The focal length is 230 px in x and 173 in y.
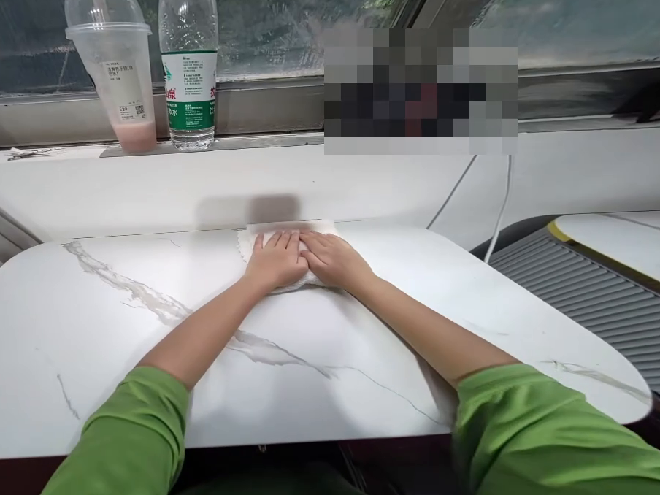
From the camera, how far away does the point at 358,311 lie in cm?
39.0

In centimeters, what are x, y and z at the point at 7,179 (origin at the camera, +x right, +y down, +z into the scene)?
(-45.0, -15.2, 18.1)

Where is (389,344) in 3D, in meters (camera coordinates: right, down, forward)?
(0.066, 0.158, 0.364)

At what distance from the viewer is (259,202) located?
0.44 m

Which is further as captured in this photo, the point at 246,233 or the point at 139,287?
the point at 246,233

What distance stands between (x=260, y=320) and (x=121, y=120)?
15.50 inches

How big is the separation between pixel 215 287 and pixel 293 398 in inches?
7.58

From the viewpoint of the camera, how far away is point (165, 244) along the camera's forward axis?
36.2 cm

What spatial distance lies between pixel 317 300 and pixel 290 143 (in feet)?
1.01

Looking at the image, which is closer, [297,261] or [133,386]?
[133,386]

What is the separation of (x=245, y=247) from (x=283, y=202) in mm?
138

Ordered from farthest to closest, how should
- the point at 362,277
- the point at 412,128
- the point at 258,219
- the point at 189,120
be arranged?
the point at 258,219, the point at 412,128, the point at 362,277, the point at 189,120

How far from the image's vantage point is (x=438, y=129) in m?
0.41

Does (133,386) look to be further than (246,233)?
No

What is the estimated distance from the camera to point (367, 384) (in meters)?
0.30

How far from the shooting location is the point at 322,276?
1.275 feet

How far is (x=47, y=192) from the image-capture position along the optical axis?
0.23 metres

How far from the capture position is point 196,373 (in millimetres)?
188

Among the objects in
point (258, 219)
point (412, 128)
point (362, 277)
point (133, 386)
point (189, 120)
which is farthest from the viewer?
point (258, 219)

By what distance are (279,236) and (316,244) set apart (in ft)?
0.20

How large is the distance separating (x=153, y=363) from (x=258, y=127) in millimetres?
496

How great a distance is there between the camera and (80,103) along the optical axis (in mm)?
243

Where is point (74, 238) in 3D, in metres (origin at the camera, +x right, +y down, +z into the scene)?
(-0.478, -0.034, 0.309)
